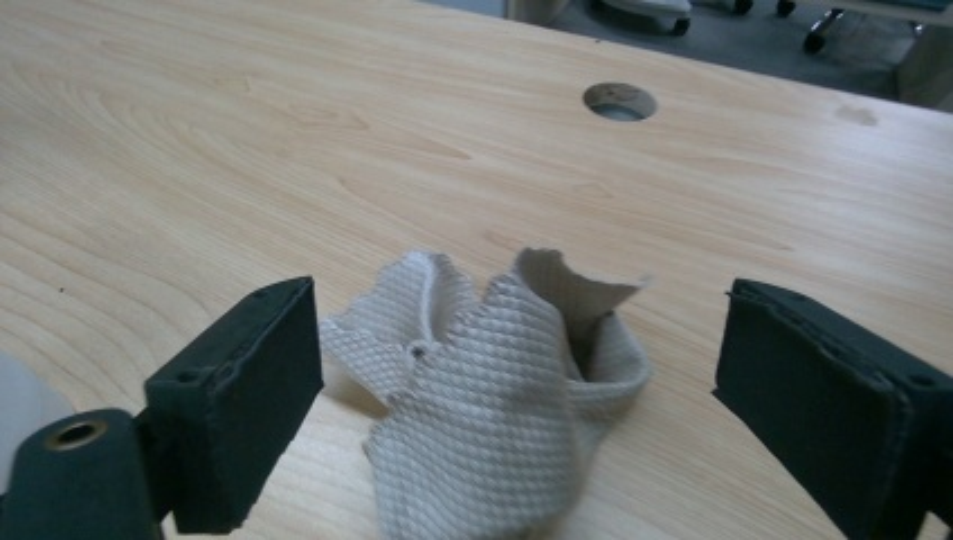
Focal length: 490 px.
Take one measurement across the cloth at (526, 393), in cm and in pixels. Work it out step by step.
Real size: about 9.5 cm
Edges: (379, 396), (638, 391)
Apparent size = sqrt((638 - 379)^2 + (396 - 391)^2) = 259 px
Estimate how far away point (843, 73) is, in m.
1.431
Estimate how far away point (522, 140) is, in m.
0.294
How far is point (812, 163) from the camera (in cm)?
28.0
